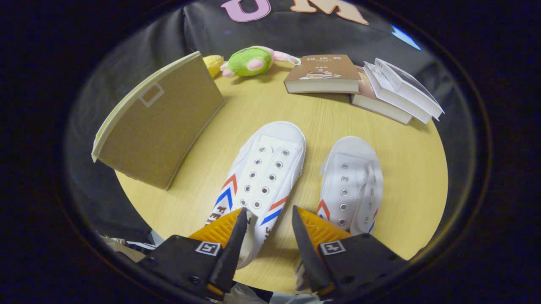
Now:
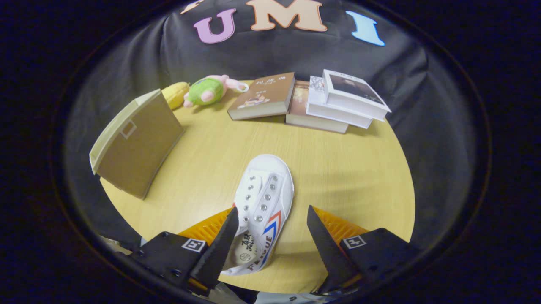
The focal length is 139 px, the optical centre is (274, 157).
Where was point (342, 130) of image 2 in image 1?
[405, 121]
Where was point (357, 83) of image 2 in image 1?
[410, 78]
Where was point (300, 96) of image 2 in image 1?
[362, 79]
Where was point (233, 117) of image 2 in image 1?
[290, 90]
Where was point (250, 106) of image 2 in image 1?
[316, 78]
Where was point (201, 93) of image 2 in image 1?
[247, 62]
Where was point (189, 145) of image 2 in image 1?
[234, 119]
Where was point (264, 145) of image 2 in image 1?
[335, 125]
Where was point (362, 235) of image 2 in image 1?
on the gripper
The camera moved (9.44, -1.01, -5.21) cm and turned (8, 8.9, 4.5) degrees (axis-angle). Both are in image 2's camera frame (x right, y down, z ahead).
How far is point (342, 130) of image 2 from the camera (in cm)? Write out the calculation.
Match in image 1: (405, 121)
Lens distortion: too large to triangulate
Depth by eye ≈ 31.6 cm
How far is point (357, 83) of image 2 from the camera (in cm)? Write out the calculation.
Match in image 1: (410, 78)
Lens distortion: too large to triangulate
Depth by eye ≈ 31.6 cm
